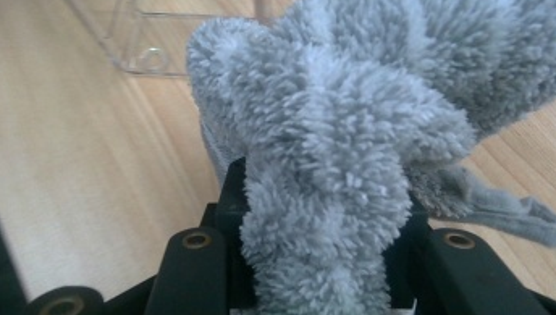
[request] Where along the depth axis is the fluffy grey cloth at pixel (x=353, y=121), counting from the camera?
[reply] 0.069 metres
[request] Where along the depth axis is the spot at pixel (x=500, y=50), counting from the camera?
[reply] 0.078 metres
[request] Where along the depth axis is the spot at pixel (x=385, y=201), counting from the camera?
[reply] 0.069 metres
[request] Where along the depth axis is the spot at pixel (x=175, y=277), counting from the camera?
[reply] 0.060 metres
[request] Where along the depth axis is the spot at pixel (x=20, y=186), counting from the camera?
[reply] 0.171 metres
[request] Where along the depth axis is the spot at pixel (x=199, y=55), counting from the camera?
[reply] 0.090 metres
